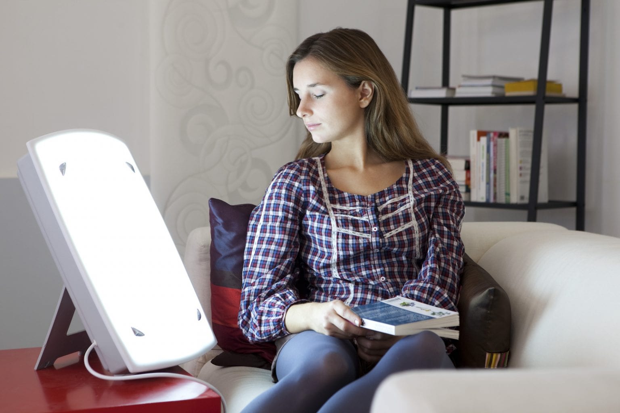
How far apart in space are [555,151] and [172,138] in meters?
1.64

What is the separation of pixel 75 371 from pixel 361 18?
225 centimetres

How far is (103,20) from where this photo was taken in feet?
8.27

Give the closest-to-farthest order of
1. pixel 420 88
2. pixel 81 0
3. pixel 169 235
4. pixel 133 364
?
pixel 133 364, pixel 169 235, pixel 81 0, pixel 420 88

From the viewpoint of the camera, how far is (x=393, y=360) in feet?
4.11

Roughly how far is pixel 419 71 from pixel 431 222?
178cm

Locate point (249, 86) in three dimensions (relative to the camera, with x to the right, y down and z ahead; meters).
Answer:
(-0.25, -0.49, 2.80)

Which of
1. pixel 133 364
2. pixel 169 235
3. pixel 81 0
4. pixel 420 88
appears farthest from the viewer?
pixel 420 88

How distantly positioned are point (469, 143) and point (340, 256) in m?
1.85

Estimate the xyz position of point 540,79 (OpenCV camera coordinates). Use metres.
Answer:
(0.89, -0.49, 2.65)

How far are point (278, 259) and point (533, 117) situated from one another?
1887mm

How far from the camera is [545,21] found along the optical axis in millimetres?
2660

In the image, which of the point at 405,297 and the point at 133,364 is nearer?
the point at 133,364

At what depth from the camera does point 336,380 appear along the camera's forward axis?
4.27 feet

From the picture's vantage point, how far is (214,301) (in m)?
1.70

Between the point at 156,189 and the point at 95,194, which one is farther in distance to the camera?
the point at 156,189

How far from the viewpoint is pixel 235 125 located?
2.79 m

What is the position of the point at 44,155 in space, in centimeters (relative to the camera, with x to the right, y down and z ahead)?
(-48, -9, 124)

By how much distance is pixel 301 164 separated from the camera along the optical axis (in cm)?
171

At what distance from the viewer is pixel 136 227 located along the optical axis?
4.48 feet

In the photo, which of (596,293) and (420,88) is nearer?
(596,293)

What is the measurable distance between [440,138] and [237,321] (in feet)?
6.00

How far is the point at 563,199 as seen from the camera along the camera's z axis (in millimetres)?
2975
